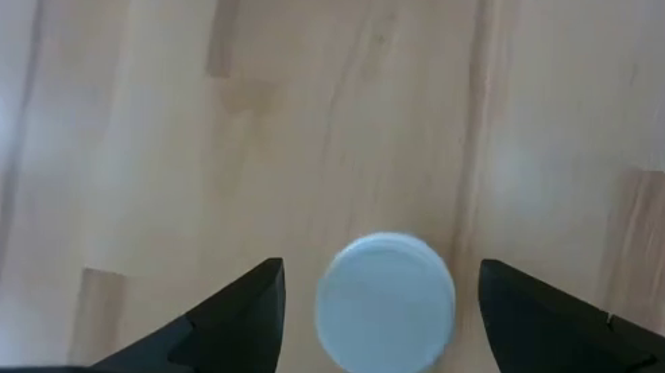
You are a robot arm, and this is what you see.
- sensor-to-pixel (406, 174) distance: 17.8 cm
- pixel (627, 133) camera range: 16.4 cm
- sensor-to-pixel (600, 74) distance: 16.9 cm
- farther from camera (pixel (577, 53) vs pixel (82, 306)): pixel (82, 306)
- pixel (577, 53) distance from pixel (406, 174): 8.3 cm
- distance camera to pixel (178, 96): 20.2 cm
